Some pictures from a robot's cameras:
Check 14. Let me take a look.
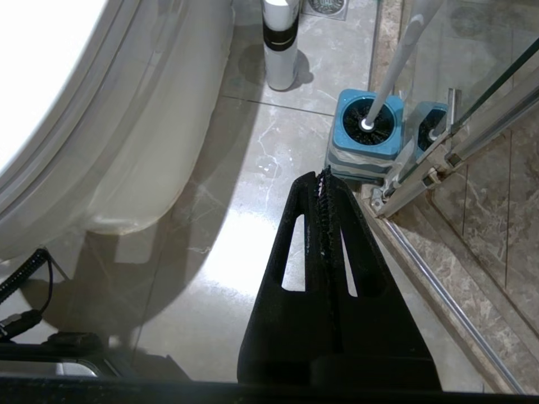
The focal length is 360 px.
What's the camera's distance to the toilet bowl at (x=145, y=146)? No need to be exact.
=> Its depth is about 19 inches.
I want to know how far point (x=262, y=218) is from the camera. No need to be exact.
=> The depth is 26 inches.
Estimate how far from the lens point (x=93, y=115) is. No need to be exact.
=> Somewhere near 12 inches.
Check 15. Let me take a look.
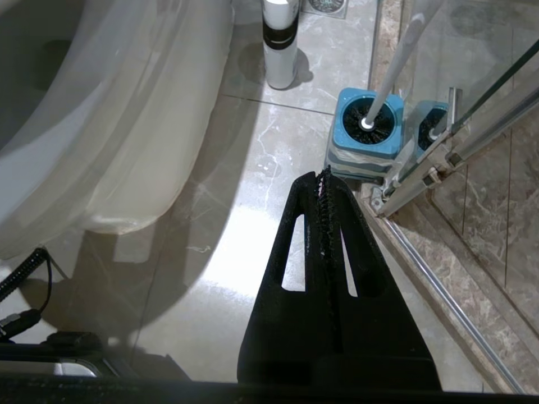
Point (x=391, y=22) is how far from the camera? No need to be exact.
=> The depth is 28 inches.
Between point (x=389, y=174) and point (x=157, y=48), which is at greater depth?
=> Point (x=389, y=174) is further.
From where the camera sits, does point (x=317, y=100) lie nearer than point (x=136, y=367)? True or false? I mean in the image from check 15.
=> false
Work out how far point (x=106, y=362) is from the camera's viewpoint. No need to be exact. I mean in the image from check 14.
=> Around 16 inches.
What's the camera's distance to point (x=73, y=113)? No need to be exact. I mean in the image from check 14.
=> Looks like 11 inches.
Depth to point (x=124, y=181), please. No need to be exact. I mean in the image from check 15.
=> Around 20 inches.
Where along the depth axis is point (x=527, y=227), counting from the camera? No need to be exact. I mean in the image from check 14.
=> About 24 inches from the camera.
